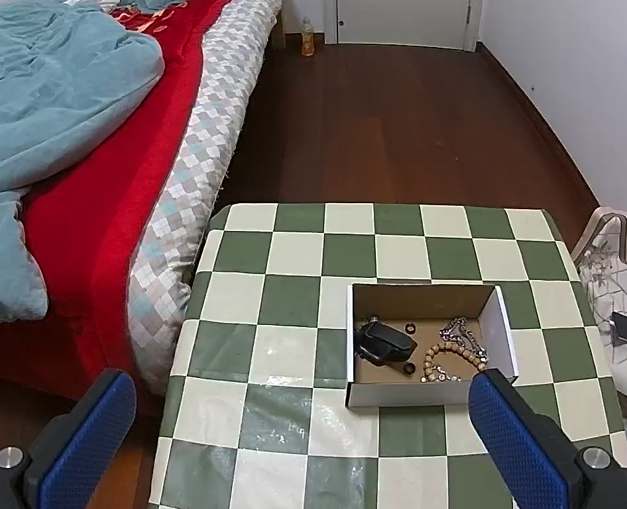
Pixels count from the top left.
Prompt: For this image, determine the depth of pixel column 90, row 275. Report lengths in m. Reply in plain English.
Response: In this image, the depth of pixel column 90, row 275 is roughly 0.49 m.

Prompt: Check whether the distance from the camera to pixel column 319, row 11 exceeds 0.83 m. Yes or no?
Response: yes

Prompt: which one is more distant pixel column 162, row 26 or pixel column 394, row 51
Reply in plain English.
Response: In terms of distance to the camera, between pixel column 162, row 26 and pixel column 394, row 51 the larger belongs to pixel column 394, row 51.

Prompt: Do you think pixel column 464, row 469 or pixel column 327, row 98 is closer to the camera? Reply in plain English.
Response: Depth-wise, of pixel column 464, row 469 and pixel column 327, row 98, the nearer is pixel column 464, row 469.

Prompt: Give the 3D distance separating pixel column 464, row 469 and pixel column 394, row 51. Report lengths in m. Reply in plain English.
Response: The estimated distance from pixel column 394, row 51 to pixel column 464, row 469 is 2.24 m.

